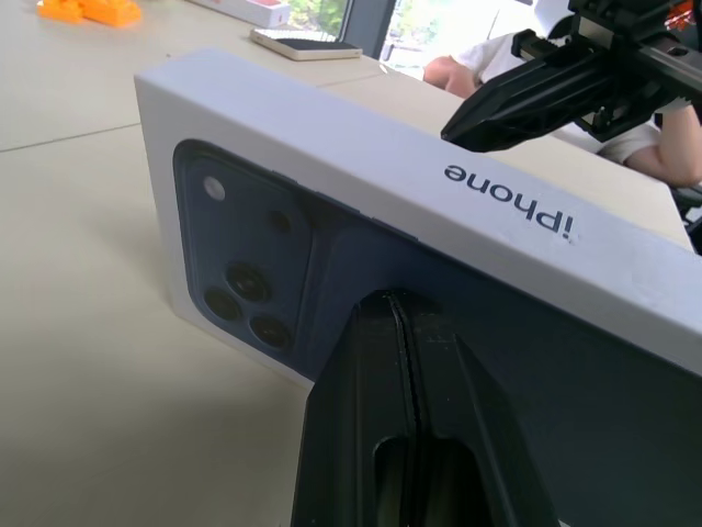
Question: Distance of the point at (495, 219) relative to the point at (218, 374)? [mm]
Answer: Approximately 92mm.

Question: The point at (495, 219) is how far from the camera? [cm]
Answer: Approximately 8.5cm.

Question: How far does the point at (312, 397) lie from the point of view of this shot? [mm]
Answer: Approximately 68mm.

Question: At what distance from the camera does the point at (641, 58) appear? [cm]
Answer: Approximately 16.7cm.

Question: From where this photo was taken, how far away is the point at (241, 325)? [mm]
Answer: Approximately 131mm.

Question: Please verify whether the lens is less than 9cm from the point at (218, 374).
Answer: Nope.

